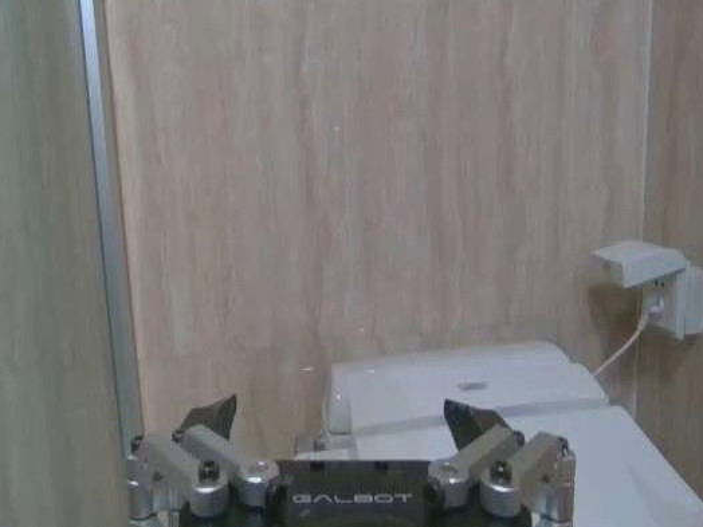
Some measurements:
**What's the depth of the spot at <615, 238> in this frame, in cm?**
92.8 cm

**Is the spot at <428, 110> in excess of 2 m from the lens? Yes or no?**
no

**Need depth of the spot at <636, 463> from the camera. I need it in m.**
0.541 m

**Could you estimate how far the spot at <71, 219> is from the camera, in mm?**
718 mm

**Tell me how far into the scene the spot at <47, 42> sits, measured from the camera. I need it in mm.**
692 mm

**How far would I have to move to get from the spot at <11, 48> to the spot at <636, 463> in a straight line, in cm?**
99.0 cm

